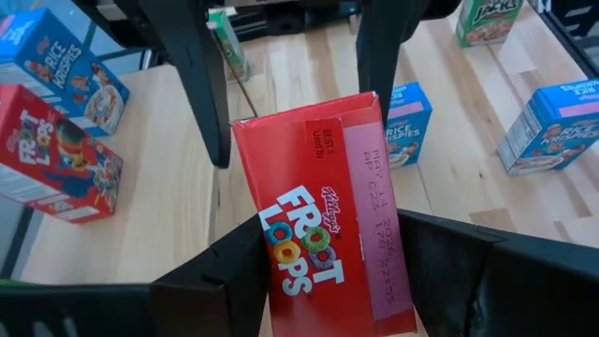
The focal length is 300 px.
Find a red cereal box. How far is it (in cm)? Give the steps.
Position in the image: (61, 168)
Endpoints: (32, 206), (69, 120)
Span in pixels = sqrt((69 - 32)^2 + (206 - 120)^2) = 94 px
Physical span ≈ 8.2 cm
Distance = focal length * physical span / span in pixels = 300 * 8.2 / 94 = 26.2 cm
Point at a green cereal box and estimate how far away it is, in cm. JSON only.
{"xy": [488, 15], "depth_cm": 46.5}
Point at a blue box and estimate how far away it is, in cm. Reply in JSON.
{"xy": [554, 131], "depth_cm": 31.4}
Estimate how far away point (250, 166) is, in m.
0.09
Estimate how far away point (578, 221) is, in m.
0.36
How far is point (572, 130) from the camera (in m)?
0.31
